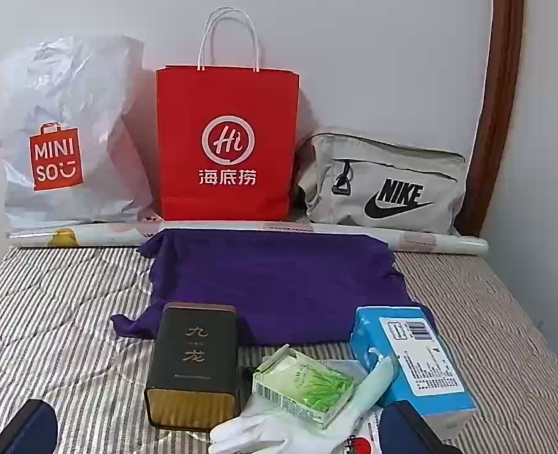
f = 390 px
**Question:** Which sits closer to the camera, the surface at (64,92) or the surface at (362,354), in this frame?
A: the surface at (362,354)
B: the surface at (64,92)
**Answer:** A

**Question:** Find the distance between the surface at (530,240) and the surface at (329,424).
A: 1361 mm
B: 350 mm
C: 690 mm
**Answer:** C

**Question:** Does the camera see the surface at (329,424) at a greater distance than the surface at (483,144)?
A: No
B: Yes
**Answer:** A

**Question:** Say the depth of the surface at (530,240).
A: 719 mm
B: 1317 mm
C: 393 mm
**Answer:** A

